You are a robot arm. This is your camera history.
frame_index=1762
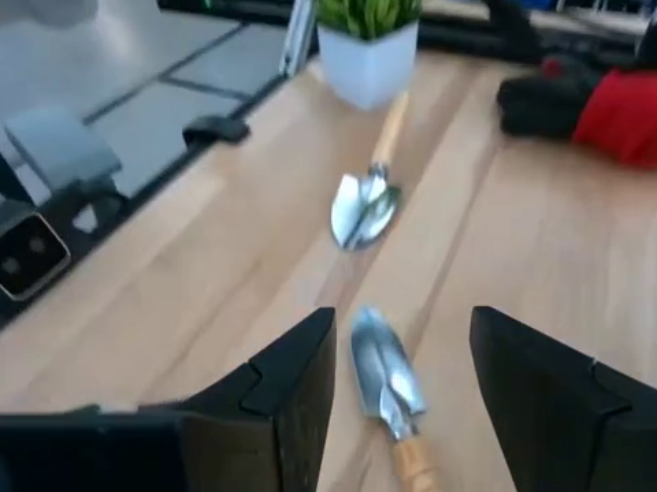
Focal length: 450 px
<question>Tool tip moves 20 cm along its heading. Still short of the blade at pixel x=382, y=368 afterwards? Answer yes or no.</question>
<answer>no</answer>
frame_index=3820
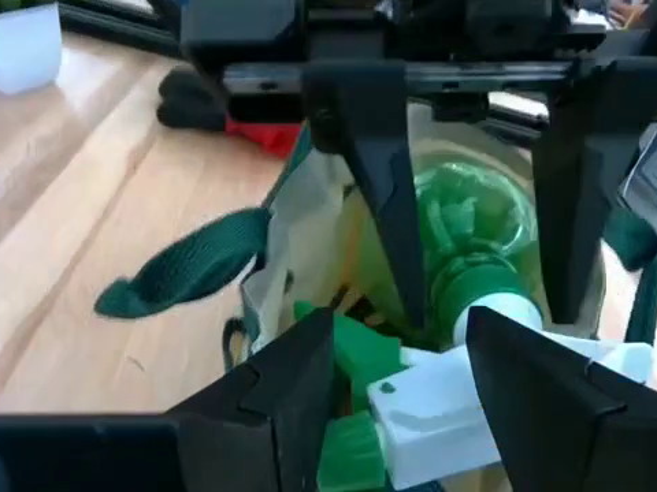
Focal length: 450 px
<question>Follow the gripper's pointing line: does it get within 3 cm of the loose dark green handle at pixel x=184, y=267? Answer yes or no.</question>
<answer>no</answer>
